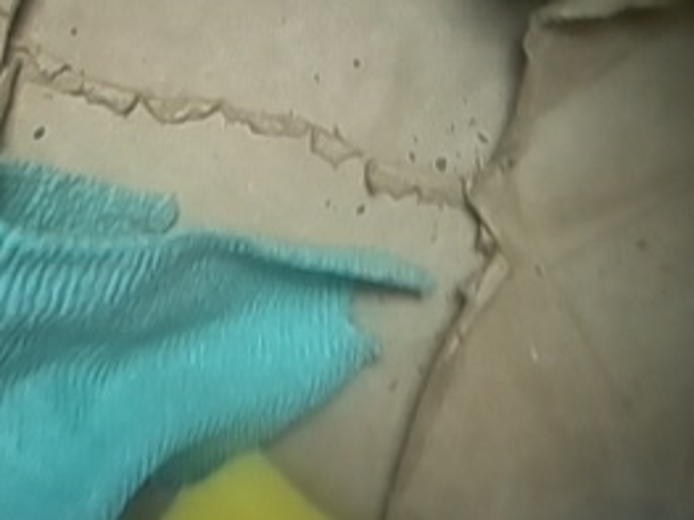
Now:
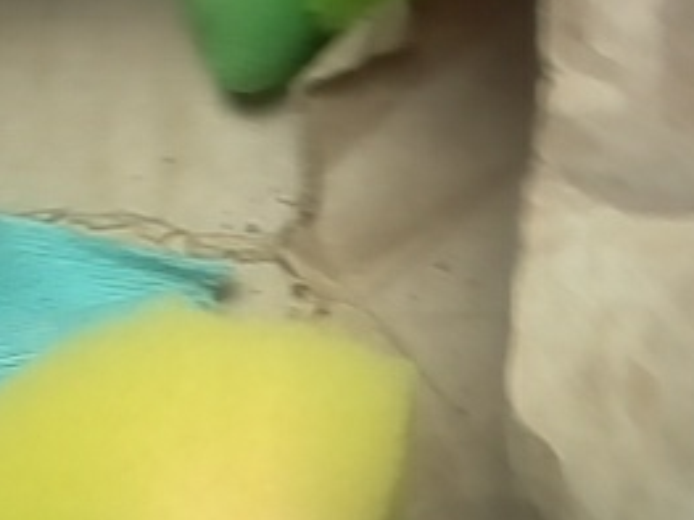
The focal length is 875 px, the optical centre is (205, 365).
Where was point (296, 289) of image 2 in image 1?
[482, 245]
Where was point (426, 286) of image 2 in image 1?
[620, 262]
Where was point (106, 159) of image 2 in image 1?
[283, 51]
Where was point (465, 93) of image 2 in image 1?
out of view
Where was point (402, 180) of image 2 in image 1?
[622, 141]
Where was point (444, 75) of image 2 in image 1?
out of view
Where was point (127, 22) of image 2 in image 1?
out of view
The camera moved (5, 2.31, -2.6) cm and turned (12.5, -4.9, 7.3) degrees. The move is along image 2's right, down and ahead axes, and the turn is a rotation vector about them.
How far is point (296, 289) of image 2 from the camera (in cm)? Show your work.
Same point in image 1: (482, 245)
Lens distortion: small
Without the rotation = (482, 245) rotated by (-12.5, 4.9, -7.3) degrees = (558, 396)
Shift in x = 558 - 296 = 262 px
Pixels from centre = 558 - 205 = 353 px
Depth = (focal length · move right - pixels from centre · move ahead) / shift = (875 · 5 - 353 · (-2.6)) / 262 = (4375 - (-917.8)) / 262 = 5292.8 / 262 = 20.2 cm
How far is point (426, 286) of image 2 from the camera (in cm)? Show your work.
Same point in image 1: (620, 262)
Lens distortion: too large to triangulate
Depth by eye ≈ 19.8 cm
